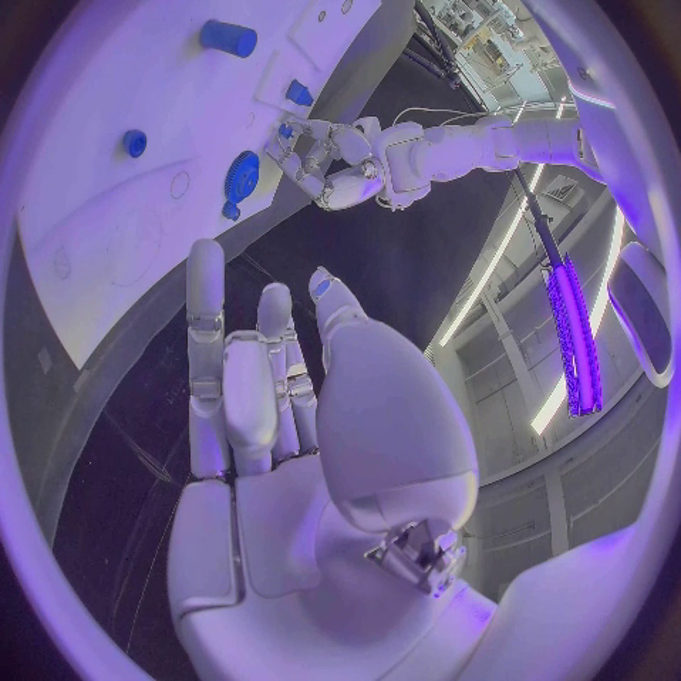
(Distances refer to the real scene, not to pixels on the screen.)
what is distance between point (x=267, y=270) and point (x=215, y=211)
Roughly is fine.
Answer: 75 centimetres
From the camera, how far is point (x=272, y=199)? Roughly is fine.
Answer: 37 centimetres
Which is the closer of the two, point (x=262, y=277) or point (x=215, y=211)?
Answer: Point (x=215, y=211)
Is it more than 500 centimetres from the camera to point (x=464, y=360)? Write 1 for yes and 0 for no.
Answer: 0
Between point (x=464, y=360) and point (x=498, y=322), what's the distance? Roughly is fine.
Answer: 83 centimetres
